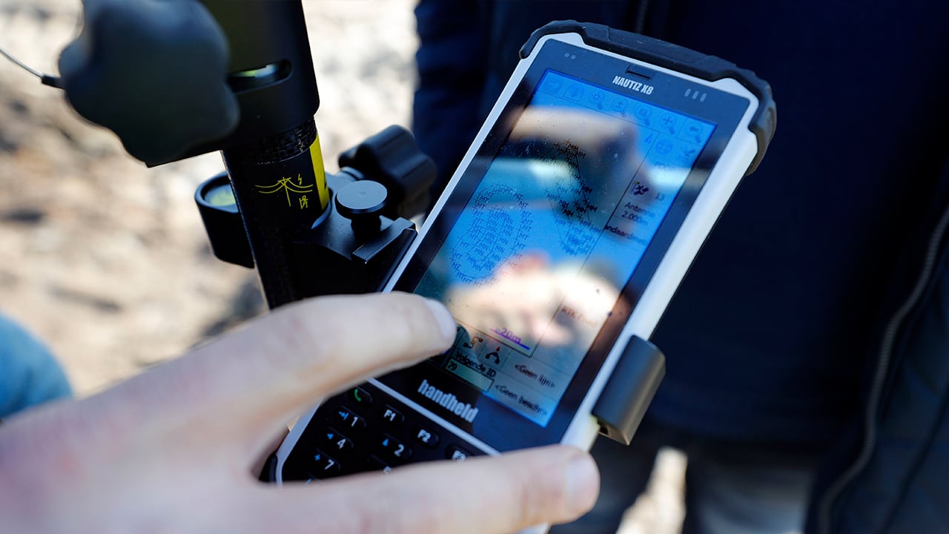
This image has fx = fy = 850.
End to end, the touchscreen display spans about 10 cm.
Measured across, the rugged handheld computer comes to 8 cm.
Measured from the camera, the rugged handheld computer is 24 cm away.
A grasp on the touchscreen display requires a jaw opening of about 5 cm.
